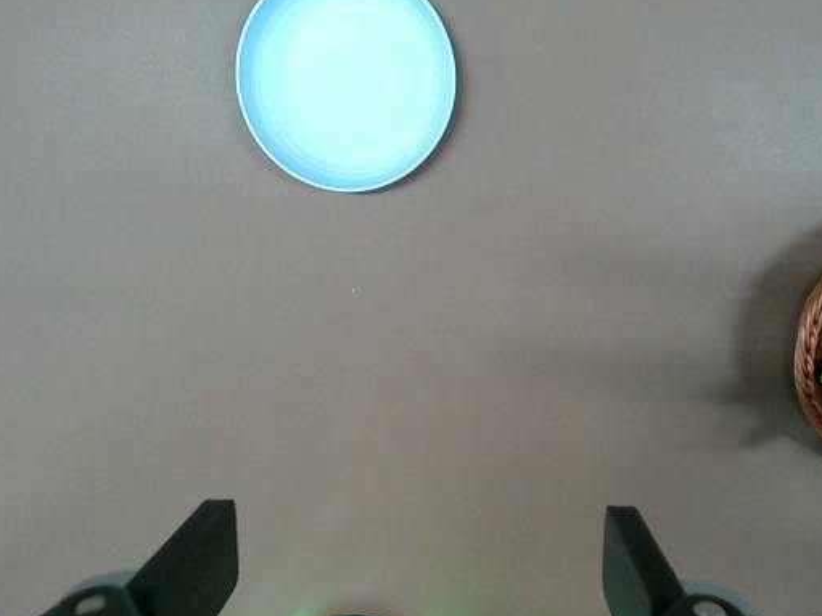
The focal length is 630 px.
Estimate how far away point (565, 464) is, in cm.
66.9
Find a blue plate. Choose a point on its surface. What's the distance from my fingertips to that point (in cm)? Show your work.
Where the fingertips would meet: at (421, 542), depth ≈ 16.4 cm
Blue plate: at (345, 76), depth ≈ 56.8 cm
Forward = object depth - fingertip depth = 56.8 - 16.4 = 40.4 cm
Right of the fingertips ≈ -9.5 cm
Down from the fingertips ≈ -27.3 cm
Straight-line distance = √(forward² + right² + down²) = √(40.4² + (-9.5)² + (-27.3)²) = 49.7 cm
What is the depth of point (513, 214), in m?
0.60
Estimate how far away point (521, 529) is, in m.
0.69
